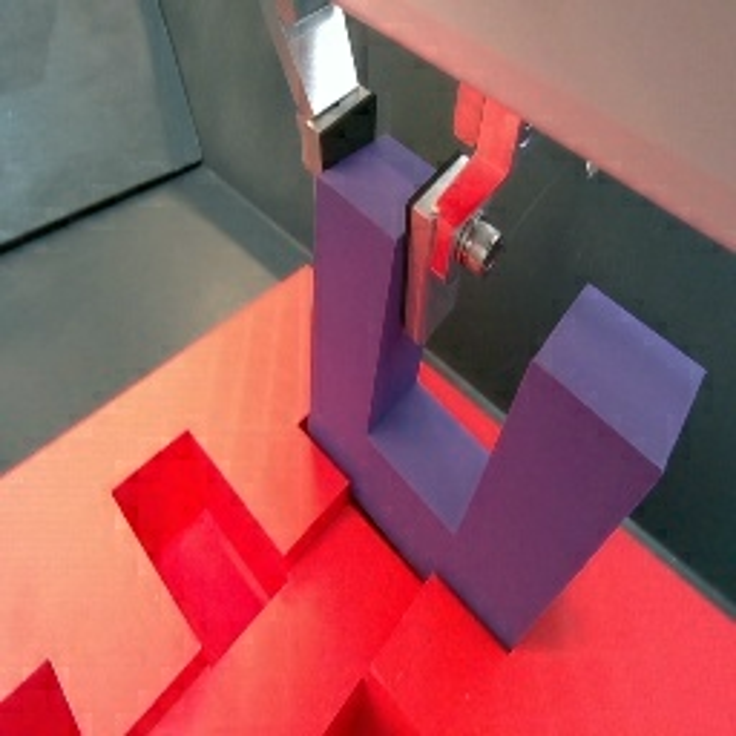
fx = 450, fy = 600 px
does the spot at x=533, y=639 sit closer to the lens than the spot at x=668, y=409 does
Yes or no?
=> No
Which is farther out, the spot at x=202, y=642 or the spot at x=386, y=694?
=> The spot at x=202, y=642
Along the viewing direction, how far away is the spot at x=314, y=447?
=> 18.8 centimetres
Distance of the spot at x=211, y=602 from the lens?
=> 19.5 centimetres
